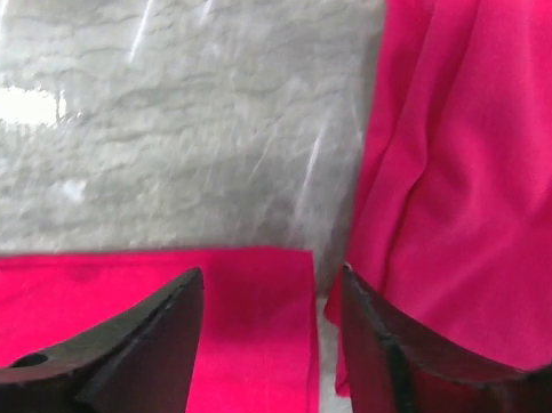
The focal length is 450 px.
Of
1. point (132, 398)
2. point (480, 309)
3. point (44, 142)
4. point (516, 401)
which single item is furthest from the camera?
point (480, 309)

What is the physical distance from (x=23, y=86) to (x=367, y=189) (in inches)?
4.75

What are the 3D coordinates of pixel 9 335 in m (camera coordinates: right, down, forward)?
(-0.095, 0.046, 0.159)

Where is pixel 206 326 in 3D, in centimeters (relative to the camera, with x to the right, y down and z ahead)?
(-2.7, 4.7, 17.3)

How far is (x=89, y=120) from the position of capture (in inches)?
5.87

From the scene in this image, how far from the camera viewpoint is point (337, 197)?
17.3cm

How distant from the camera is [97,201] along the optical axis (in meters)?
0.155

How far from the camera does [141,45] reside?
14.7 centimetres

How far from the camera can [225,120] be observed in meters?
0.158

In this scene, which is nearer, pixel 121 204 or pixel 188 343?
pixel 188 343

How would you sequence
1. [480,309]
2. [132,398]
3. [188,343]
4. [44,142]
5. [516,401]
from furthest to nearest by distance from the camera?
[480,309], [44,142], [188,343], [132,398], [516,401]

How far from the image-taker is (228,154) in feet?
0.527

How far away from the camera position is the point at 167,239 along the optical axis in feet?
0.536

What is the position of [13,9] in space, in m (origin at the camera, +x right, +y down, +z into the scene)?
(-0.079, -0.059, 0.138)

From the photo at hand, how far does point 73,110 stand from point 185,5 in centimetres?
5.0

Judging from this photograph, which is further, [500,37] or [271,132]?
[271,132]

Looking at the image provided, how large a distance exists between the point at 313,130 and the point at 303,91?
0.56 inches

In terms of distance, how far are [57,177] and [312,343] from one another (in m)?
0.115

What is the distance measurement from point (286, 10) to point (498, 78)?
7.2 centimetres

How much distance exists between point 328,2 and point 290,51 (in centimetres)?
2.1

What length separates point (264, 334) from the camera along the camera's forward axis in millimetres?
178

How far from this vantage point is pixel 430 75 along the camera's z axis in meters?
0.146
